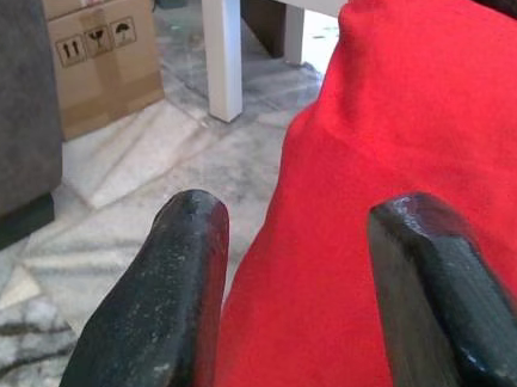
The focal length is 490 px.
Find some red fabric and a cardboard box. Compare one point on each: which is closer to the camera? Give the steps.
Red fabric: at (454, 102), depth: about 25.4 cm
Cardboard box: at (104, 44), depth: about 86.7 cm
Comparison: 25.4 < 86.7
Closer to the camera: red fabric
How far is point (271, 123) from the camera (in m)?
0.97
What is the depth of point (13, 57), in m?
0.58
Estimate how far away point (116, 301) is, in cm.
6.4
